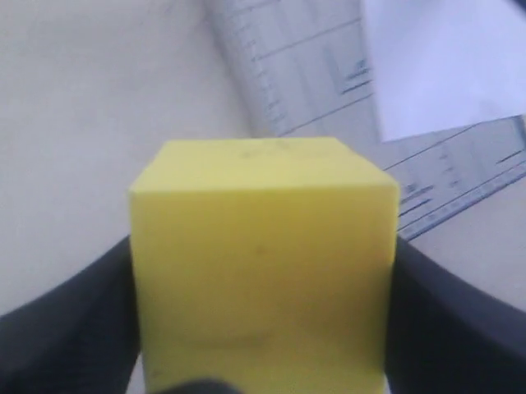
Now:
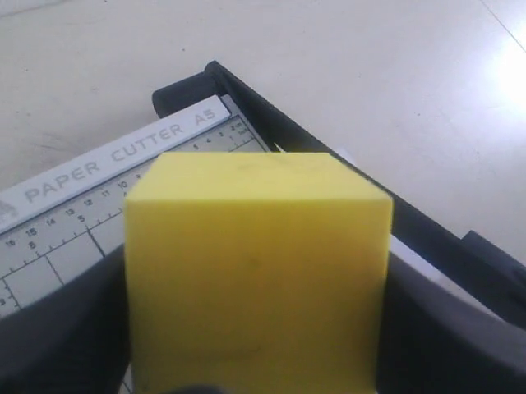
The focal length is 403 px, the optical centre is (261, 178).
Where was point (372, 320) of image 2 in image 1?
moved
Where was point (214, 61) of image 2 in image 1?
out of view
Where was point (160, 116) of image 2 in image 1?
out of view
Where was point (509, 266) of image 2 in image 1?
out of view
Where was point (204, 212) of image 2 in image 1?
moved
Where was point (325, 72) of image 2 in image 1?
out of view
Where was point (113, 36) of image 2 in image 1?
out of view
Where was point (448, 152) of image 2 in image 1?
out of view
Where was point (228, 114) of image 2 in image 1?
out of view
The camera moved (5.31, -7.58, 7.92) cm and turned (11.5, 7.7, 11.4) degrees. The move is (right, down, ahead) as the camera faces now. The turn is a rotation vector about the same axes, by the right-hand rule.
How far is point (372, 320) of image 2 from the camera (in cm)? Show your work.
In image 1: it moved, so can't triangulate
Depth by eye ≈ 9.9 cm
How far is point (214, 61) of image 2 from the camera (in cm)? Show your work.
In image 1: out of view, so can't triangulate
Depth by eye ≈ 28.2 cm
